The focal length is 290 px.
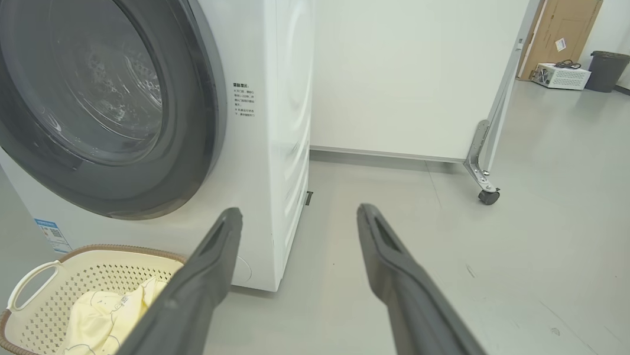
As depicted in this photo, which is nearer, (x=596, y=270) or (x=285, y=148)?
(x=285, y=148)

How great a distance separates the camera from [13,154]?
486mm

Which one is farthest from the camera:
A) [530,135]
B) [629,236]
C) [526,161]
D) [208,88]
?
[530,135]

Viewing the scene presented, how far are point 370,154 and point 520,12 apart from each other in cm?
61.7

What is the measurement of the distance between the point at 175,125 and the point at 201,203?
0.158 metres

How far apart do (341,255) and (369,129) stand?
1.663 ft

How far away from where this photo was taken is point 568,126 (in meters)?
1.638

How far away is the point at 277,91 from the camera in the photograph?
429 millimetres

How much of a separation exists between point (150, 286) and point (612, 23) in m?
3.694

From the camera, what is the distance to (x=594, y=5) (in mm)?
2296

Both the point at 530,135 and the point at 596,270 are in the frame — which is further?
the point at 530,135

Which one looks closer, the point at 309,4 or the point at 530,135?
the point at 309,4

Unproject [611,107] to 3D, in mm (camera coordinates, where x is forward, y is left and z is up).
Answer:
(2010, -2016, 477)

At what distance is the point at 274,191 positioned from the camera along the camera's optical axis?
50.2 cm

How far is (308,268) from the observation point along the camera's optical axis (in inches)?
28.19

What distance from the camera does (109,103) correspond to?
50.2cm

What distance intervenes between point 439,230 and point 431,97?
0.442 m

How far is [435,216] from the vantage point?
92.4cm

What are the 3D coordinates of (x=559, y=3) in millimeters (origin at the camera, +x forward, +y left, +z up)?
(2289, -1913, 1356)

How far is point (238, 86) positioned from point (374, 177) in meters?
0.793

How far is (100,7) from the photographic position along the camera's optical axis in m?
0.389

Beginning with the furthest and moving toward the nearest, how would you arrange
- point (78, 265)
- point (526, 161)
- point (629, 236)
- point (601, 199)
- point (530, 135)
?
point (530, 135), point (526, 161), point (601, 199), point (629, 236), point (78, 265)

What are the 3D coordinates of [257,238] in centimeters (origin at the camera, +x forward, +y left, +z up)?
(54.0, 10.7, -11.2)
